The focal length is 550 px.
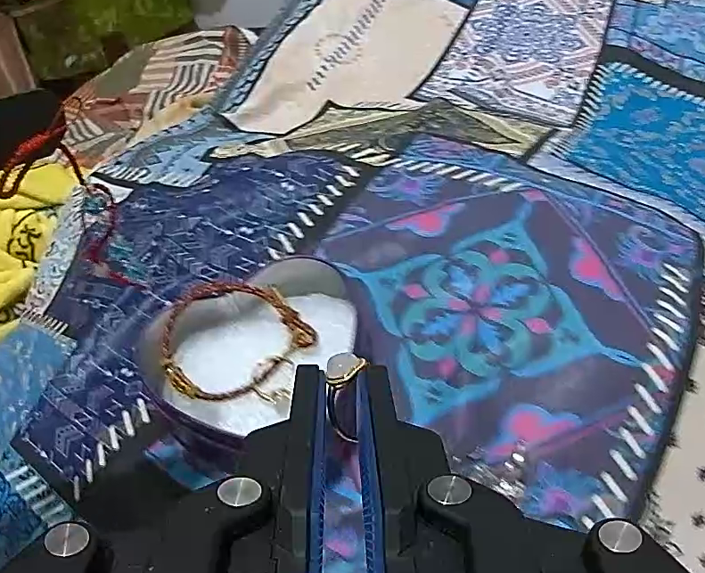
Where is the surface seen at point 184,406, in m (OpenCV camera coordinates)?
(-0.068, 0.050, 0.215)

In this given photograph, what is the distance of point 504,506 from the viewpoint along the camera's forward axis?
0.253ft

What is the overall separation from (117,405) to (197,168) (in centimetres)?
22.7

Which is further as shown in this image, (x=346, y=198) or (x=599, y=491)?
(x=346, y=198)

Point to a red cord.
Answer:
[27, 152]

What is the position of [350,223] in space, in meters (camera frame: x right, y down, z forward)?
(-0.001, -0.035, 0.303)

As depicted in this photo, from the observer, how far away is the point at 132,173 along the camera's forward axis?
0.446 metres

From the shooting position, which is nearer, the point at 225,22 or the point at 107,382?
the point at 107,382

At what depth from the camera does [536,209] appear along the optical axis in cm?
29.1

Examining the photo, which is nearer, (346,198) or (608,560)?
(608,560)

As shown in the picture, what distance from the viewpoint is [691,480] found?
7.57 inches

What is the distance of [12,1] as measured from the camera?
130.7 cm

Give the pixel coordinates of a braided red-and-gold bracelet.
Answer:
(232, 340)

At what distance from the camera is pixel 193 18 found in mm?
1719

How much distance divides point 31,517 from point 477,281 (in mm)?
243

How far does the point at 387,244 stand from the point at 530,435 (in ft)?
0.411

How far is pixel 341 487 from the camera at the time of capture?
0.210m

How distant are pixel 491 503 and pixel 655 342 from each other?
0.604ft

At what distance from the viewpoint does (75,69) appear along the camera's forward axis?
1.468 meters

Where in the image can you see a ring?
(345, 376)
